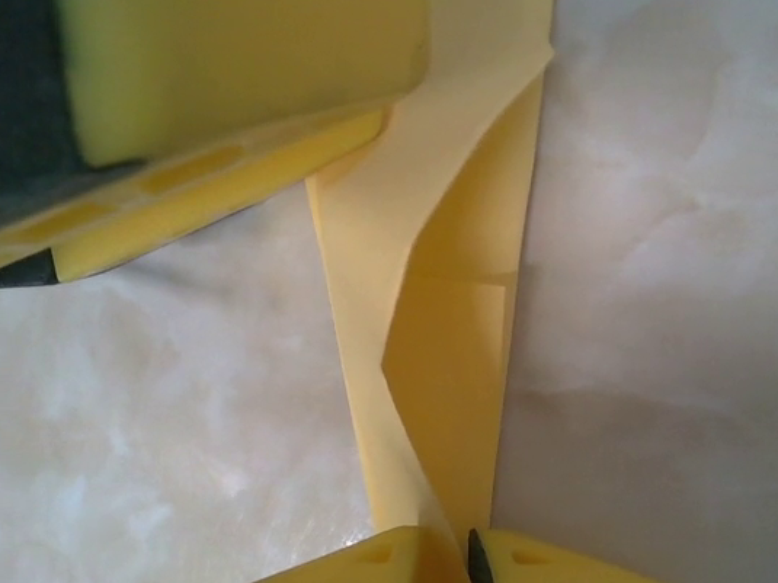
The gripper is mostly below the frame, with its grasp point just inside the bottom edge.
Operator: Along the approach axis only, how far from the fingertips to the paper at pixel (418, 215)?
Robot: 3.2 cm
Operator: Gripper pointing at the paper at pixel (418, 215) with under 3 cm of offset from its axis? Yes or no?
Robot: No
